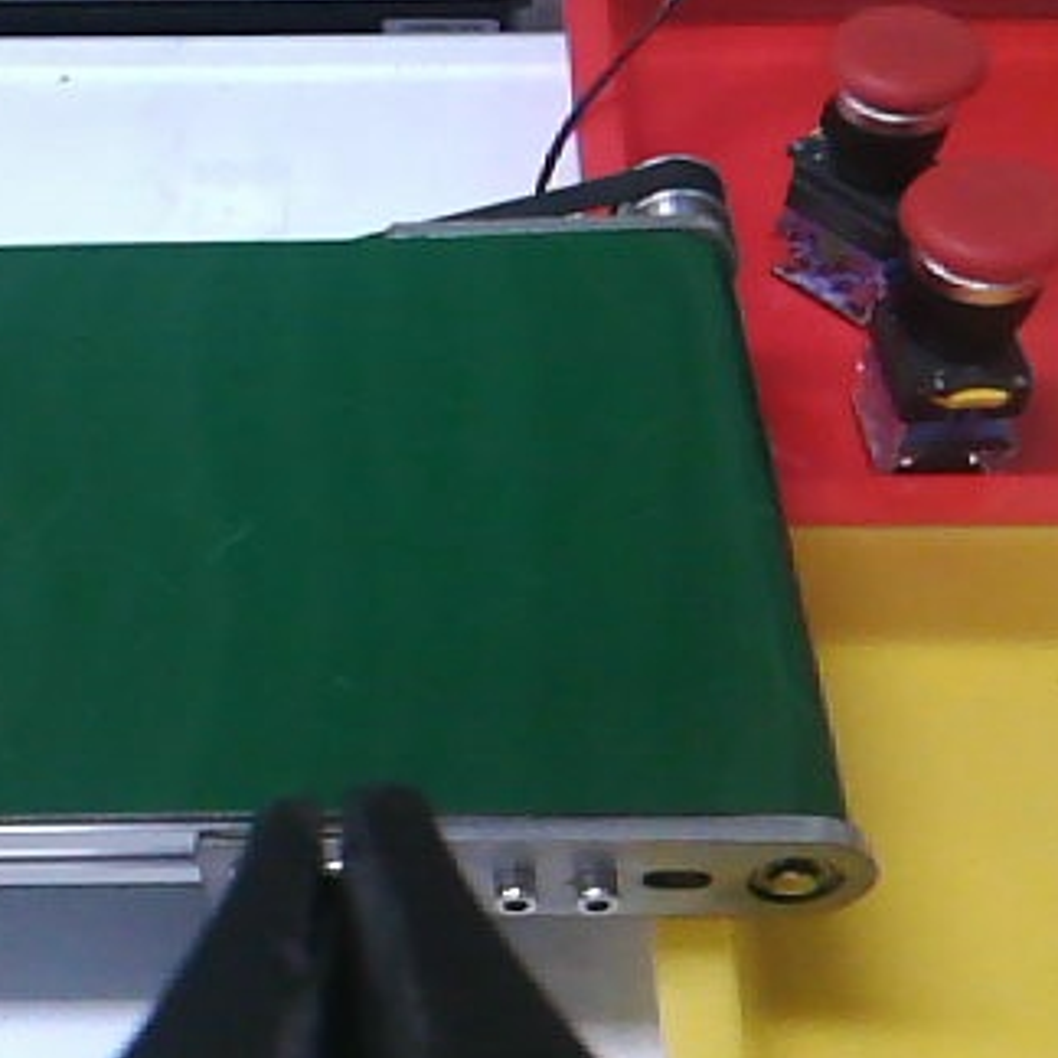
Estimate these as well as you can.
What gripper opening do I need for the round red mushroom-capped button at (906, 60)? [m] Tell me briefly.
The physical width of the round red mushroom-capped button at (906, 60) comes out to 0.035 metres.
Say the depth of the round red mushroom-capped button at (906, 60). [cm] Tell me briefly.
The depth of the round red mushroom-capped button at (906, 60) is 39.2 centimetres.
